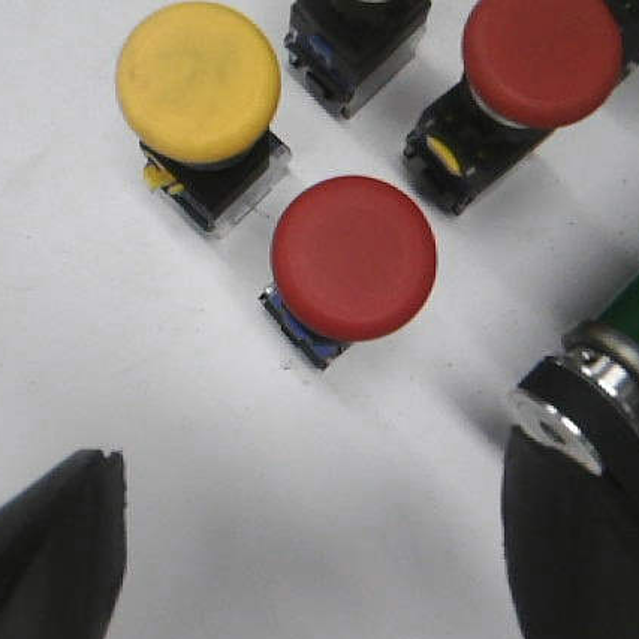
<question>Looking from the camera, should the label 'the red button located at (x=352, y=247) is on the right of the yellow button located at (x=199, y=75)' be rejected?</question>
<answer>no</answer>
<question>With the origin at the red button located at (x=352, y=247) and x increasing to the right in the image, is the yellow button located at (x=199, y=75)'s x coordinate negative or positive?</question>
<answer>negative</answer>
